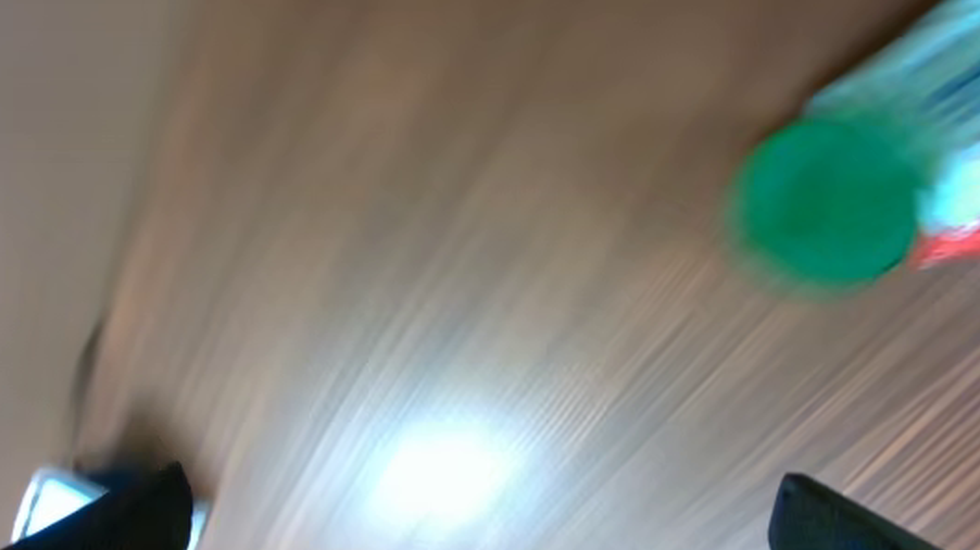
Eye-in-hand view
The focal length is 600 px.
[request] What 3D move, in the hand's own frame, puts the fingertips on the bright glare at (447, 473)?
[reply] left 2.5 centimeters, then down 21.6 centimeters, then forward 24.2 centimeters
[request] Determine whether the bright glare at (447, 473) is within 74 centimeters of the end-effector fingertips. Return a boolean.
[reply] true
